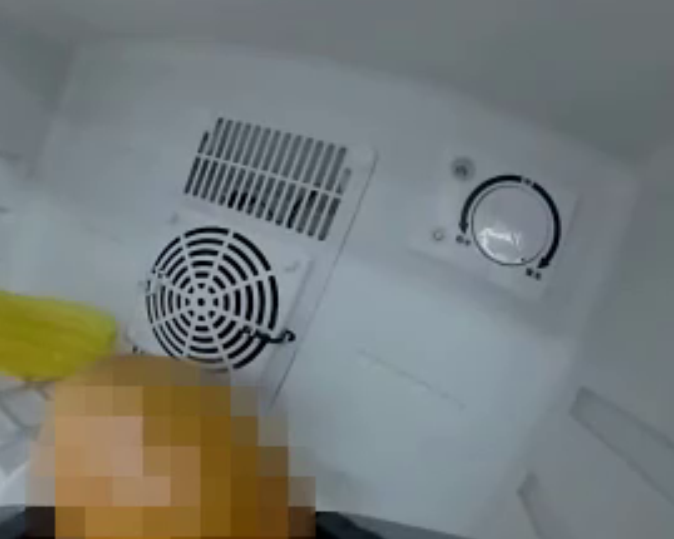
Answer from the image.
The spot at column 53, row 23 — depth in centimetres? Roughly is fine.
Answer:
Around 17 cm.
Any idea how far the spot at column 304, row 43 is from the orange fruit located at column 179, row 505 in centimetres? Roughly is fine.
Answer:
About 19 cm.
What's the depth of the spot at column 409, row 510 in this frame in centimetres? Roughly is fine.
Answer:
It's roughly 17 cm from the lens.
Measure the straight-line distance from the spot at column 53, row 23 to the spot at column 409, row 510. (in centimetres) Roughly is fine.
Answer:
The distance is about 33 cm.
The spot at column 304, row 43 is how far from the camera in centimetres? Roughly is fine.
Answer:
Estimated at 18 cm.
